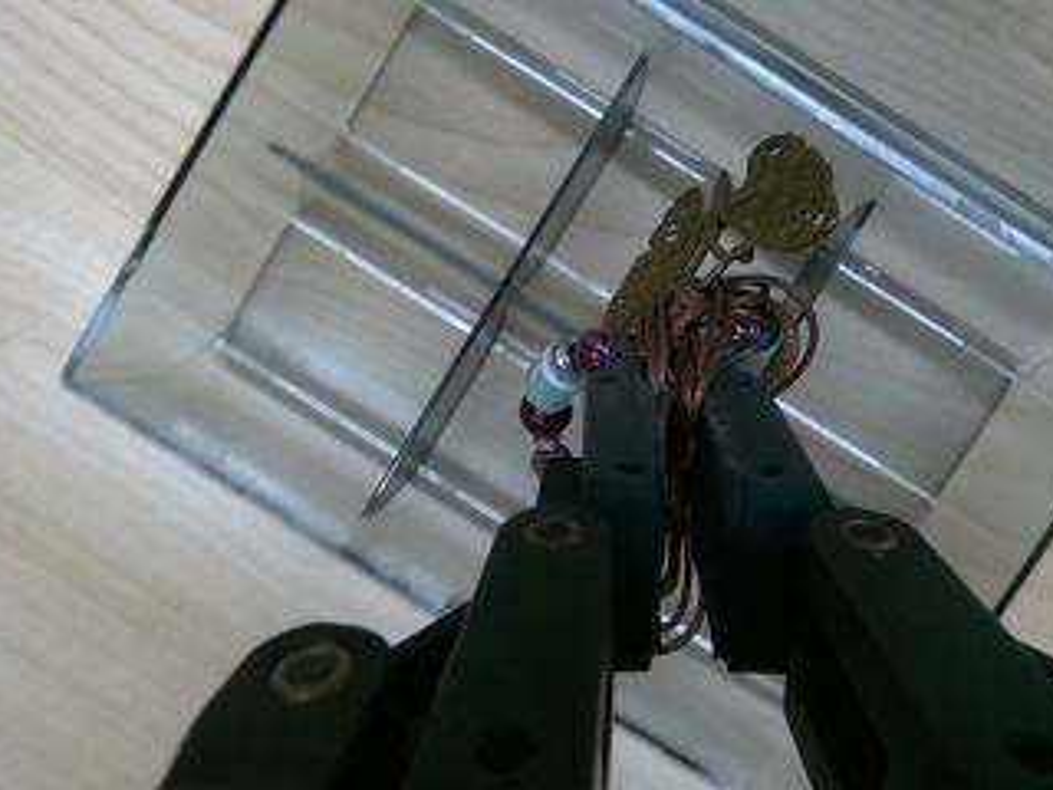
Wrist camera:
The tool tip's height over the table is 0.072m.
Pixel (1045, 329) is 0.000m above the table.
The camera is 0.184m above the table.
